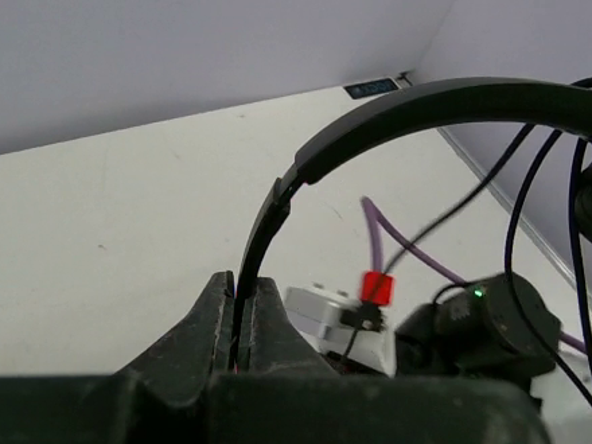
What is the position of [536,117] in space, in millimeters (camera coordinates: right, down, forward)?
(50, -22, 113)

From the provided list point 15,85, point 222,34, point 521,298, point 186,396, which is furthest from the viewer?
point 222,34

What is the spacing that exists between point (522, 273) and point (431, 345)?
1.488ft

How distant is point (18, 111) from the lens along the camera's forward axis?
0.613 metres

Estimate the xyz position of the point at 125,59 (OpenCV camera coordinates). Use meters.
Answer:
(-0.208, -0.198, 0.635)

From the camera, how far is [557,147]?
0.820 metres

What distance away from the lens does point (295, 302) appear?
33.4 centimetres

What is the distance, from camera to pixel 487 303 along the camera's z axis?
34.8cm

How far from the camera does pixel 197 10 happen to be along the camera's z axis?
24.89 inches

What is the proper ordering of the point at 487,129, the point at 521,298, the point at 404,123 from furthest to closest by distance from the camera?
the point at 487,129 > the point at 521,298 > the point at 404,123

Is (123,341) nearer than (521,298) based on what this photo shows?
No

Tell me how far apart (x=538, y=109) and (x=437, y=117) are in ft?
0.068

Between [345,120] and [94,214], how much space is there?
0.569 metres

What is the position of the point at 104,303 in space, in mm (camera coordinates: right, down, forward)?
(-211, 90, 569)

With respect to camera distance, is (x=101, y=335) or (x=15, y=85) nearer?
(x=101, y=335)

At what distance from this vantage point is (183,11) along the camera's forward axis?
624 mm

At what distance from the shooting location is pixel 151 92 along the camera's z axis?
70.2cm

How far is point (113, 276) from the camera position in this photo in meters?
0.590

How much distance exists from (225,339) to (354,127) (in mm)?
52

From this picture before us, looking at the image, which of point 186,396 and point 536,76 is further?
point 536,76

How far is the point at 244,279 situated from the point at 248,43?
650mm

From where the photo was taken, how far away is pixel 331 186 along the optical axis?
30.23 inches

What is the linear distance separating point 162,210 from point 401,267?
326mm
